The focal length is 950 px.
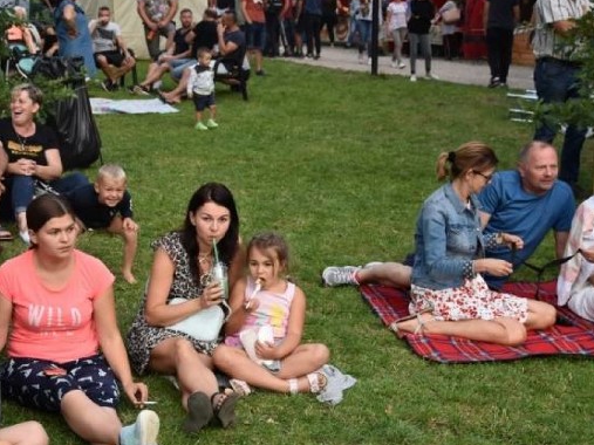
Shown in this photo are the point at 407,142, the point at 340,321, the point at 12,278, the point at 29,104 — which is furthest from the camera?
the point at 407,142

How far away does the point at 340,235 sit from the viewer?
7.72m

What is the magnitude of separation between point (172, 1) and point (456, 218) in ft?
43.4

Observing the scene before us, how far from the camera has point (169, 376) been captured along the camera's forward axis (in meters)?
4.92

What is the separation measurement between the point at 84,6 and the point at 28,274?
18.5 meters

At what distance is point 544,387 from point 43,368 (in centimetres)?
259

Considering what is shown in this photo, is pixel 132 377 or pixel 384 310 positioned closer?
pixel 132 377

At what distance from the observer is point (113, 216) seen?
705 centimetres

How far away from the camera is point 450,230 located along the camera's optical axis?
18.8 feet

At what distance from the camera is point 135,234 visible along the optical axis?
659 centimetres

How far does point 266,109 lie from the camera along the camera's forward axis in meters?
14.3

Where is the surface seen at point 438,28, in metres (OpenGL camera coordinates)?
(3.38, 4.65, -23.33)

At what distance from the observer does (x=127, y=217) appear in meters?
7.01

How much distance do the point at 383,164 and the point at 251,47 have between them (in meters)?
9.86

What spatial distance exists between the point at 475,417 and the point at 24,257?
7.60ft

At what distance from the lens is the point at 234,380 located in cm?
479

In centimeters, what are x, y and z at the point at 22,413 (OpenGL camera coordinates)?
(-131, -92, -445)

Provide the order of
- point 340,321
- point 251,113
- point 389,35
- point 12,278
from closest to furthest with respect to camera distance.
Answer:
point 12,278, point 340,321, point 251,113, point 389,35

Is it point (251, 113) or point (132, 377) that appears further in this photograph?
point (251, 113)

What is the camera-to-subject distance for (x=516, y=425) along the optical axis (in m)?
4.59

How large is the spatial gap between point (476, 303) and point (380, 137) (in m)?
6.58

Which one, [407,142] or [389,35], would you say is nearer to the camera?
[407,142]

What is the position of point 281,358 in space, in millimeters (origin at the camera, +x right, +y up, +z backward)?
(-79, -712, -4940)
